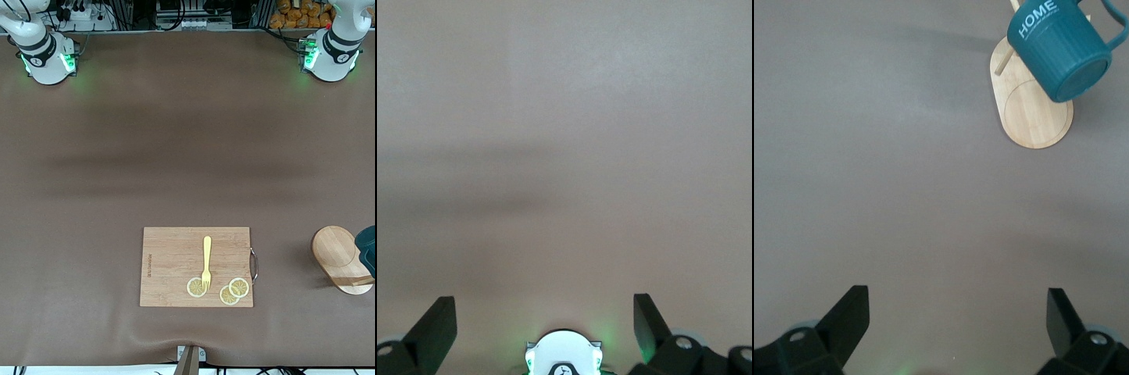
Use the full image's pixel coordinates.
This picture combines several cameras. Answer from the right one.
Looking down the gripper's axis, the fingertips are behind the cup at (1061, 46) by 16.5 cm.
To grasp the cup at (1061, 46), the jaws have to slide right.
